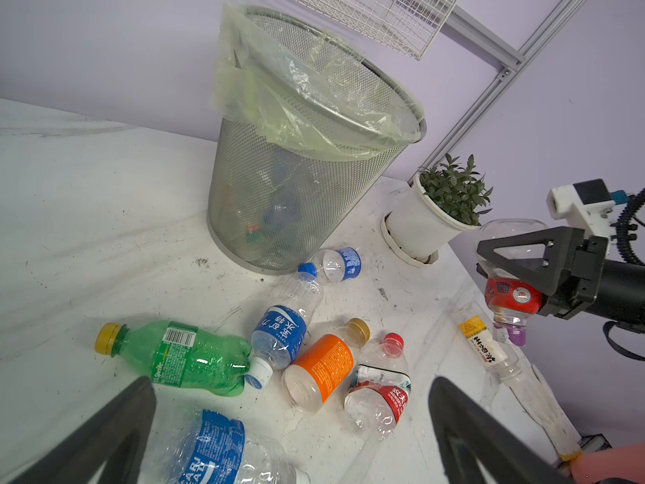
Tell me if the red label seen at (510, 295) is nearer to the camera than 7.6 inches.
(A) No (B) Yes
A
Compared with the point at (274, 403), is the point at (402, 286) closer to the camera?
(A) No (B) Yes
A
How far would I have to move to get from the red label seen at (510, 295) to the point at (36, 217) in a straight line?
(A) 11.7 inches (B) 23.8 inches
B
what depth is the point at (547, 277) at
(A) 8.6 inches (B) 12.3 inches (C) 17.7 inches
B
